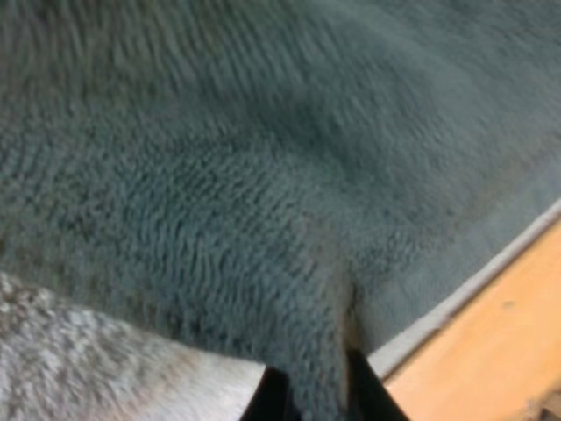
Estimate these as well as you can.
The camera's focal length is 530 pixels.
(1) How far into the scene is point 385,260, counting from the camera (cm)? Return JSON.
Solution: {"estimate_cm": 12.5}
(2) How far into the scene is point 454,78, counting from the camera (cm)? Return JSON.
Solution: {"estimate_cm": 12.1}
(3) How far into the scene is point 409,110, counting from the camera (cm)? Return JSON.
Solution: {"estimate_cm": 11.7}
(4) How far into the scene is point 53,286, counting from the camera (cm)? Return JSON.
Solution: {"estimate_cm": 9.6}
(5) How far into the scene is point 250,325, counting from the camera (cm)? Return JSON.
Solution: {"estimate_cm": 10.4}
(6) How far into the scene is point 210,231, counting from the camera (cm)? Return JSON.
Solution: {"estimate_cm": 9.9}
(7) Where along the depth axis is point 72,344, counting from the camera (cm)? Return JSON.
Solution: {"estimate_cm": 9.9}
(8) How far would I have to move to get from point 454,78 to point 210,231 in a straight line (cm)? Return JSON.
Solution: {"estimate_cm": 6.6}
